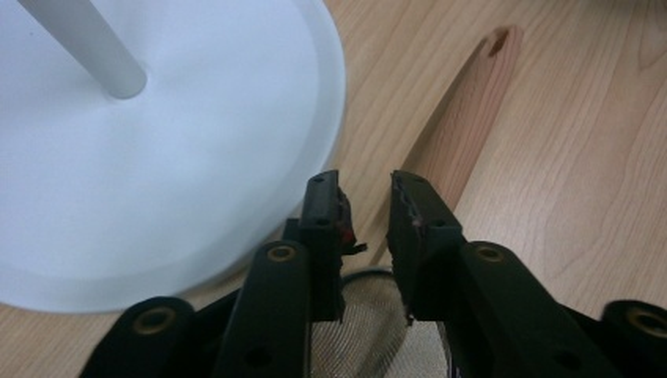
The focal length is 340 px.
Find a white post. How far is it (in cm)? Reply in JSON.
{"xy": [70, 19], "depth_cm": 12.4}
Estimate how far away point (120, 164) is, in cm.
15.2
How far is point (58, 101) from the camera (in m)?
0.162
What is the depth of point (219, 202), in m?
0.146
